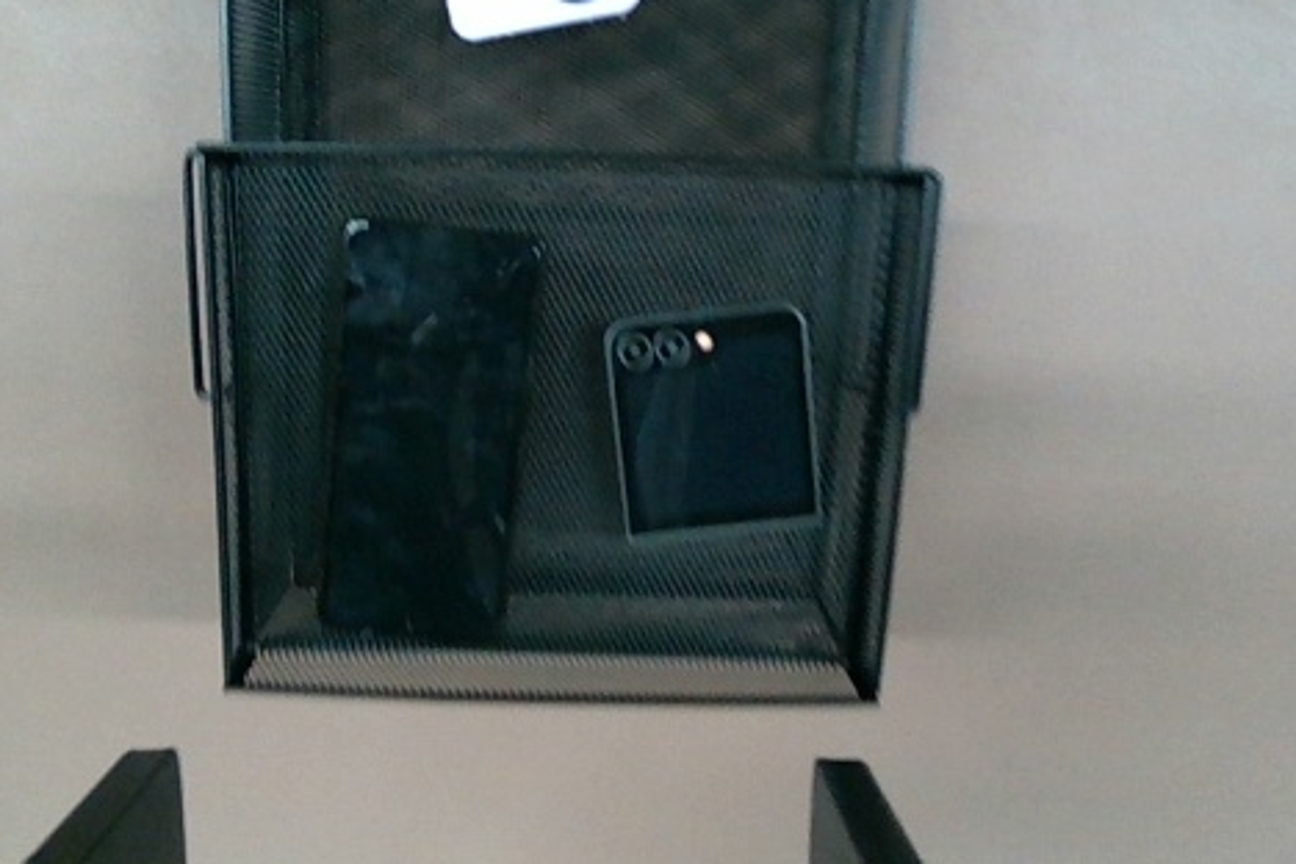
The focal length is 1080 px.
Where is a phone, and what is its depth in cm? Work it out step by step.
Location: (438, 300)
Opposite edges: (403, 632), (445, 227)
Apparent size = sqrt((445 - 403)^2 + (632 - 227)^2) = 407 px
True size: about 15.3 cm
Distance from the camera = focal length * true size / apparent size = 1080 * 15.3 / 407 = 40.6 cm
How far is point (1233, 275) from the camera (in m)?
0.529
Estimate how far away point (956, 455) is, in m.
0.547
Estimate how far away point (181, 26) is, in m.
0.493
